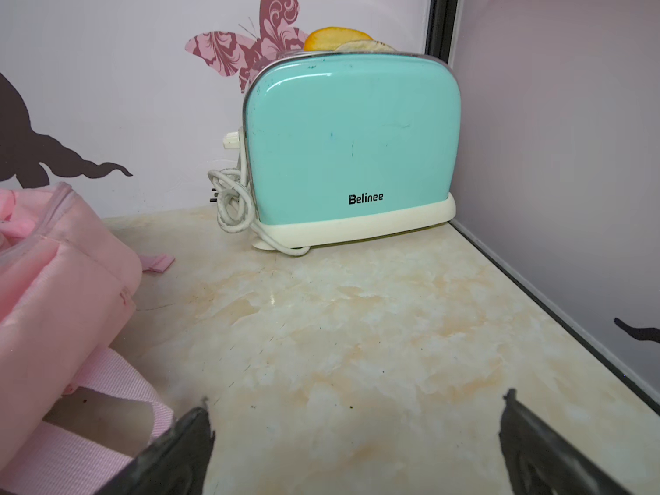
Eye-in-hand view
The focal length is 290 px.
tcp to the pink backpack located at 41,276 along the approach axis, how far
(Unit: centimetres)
Roughly 6.8 centimetres.
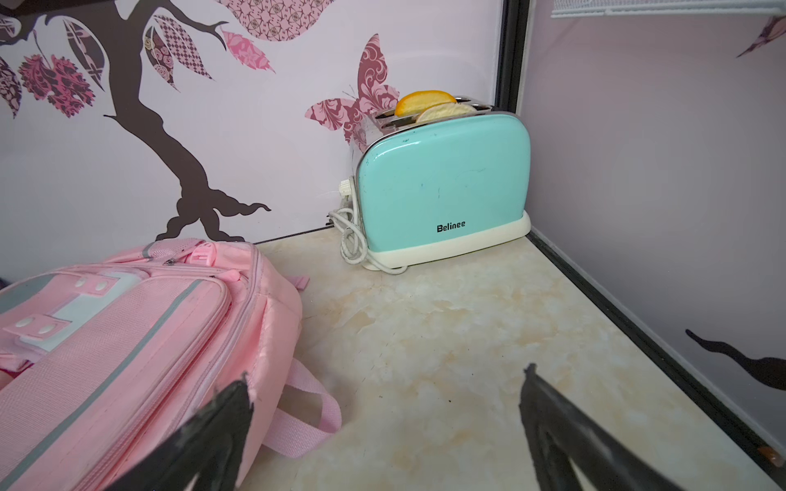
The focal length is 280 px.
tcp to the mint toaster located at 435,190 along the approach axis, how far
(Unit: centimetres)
Roughly 30.8 centimetres.
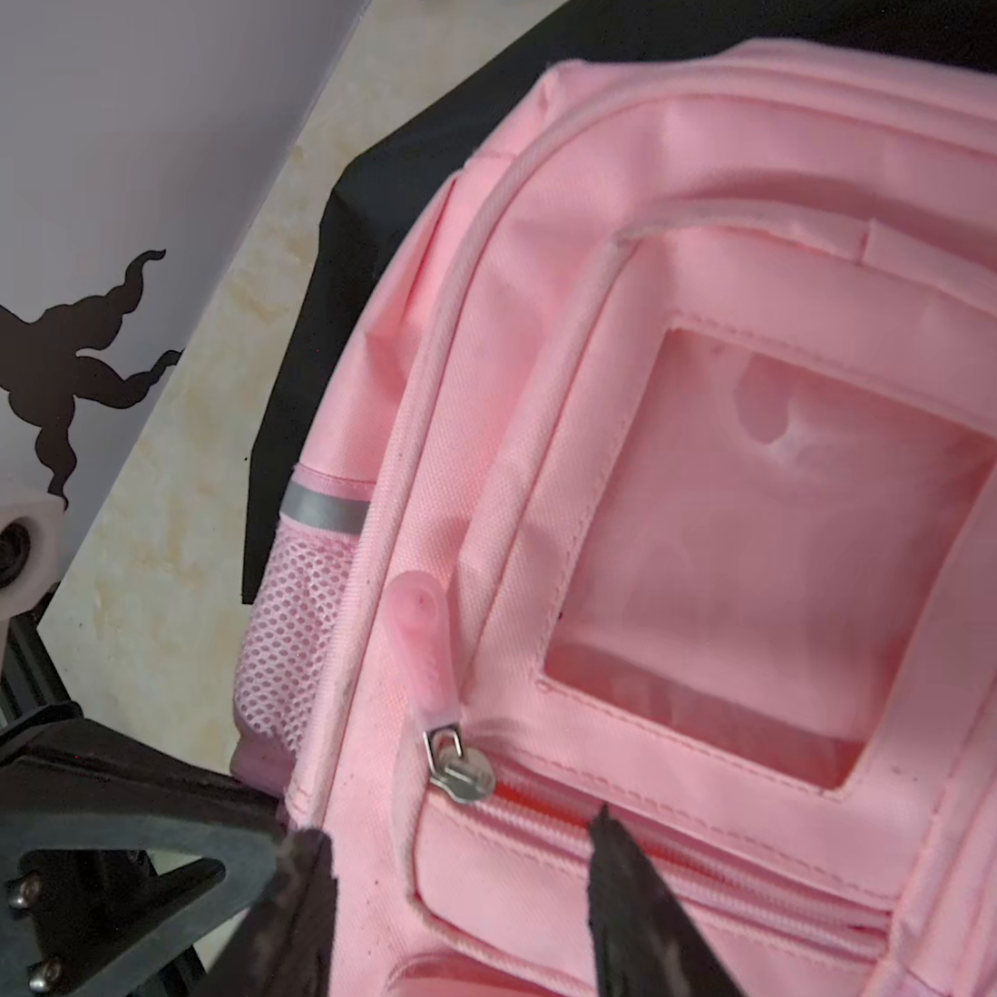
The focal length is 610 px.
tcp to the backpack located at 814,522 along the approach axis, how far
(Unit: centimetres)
Roughly 6.3 centimetres.
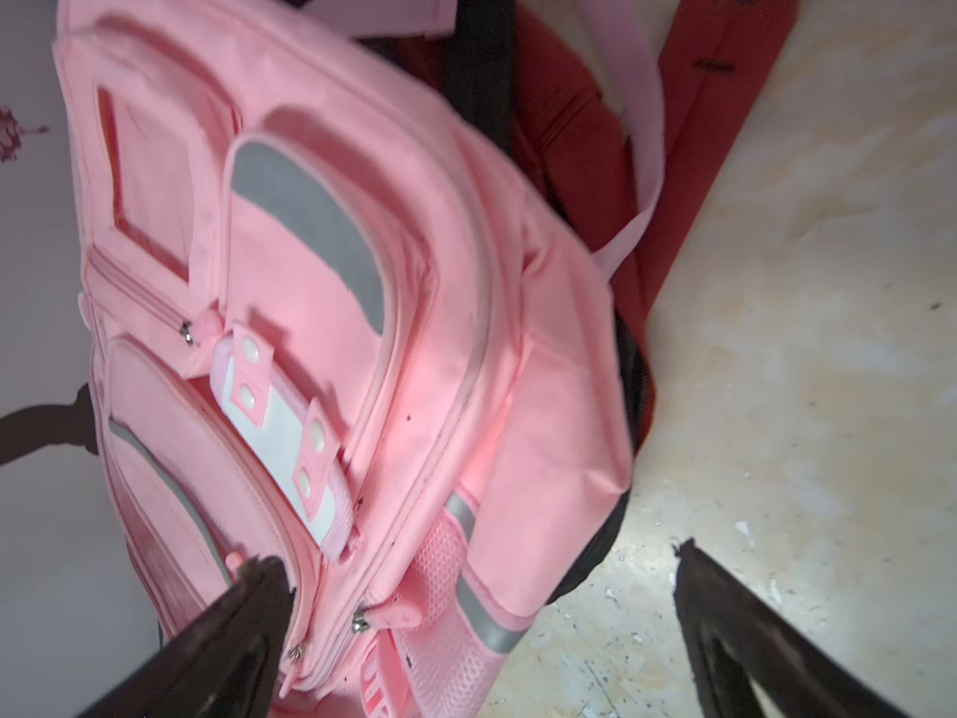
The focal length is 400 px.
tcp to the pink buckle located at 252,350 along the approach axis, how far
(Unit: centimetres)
Roughly 11.0 centimetres.
